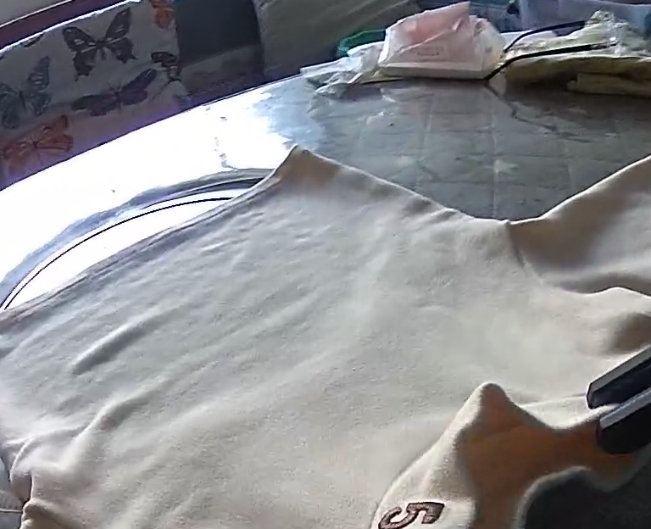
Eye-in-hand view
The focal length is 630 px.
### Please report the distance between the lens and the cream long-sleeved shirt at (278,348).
0.30 meters.

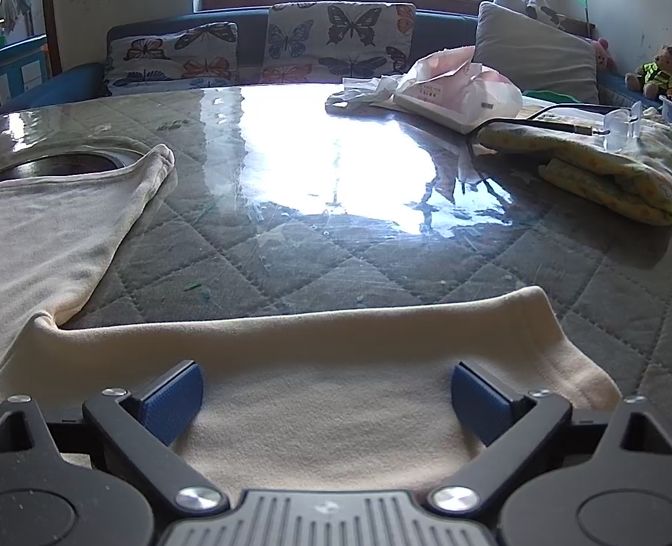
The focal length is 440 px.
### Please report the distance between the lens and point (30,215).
0.27 meters.

